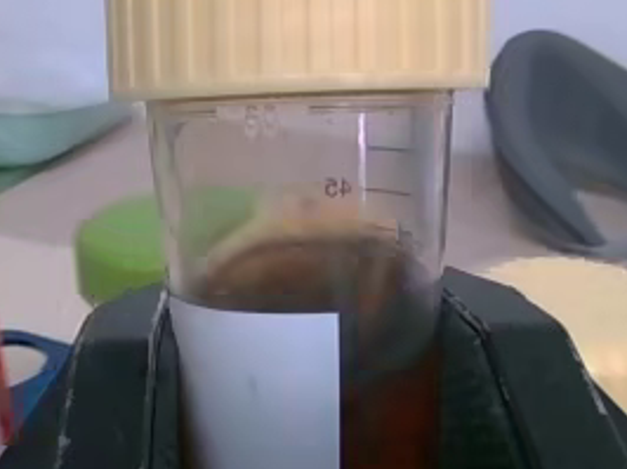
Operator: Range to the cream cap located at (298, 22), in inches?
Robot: Approximately 2.7 in
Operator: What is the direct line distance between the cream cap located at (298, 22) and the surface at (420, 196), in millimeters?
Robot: Approximately 18 mm
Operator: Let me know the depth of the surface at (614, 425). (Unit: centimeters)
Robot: Approximately 6.8 cm
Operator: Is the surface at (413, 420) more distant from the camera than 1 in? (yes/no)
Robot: Yes
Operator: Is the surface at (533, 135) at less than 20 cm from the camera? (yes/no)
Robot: No
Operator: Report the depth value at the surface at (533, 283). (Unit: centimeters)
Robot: Approximately 13.8 cm
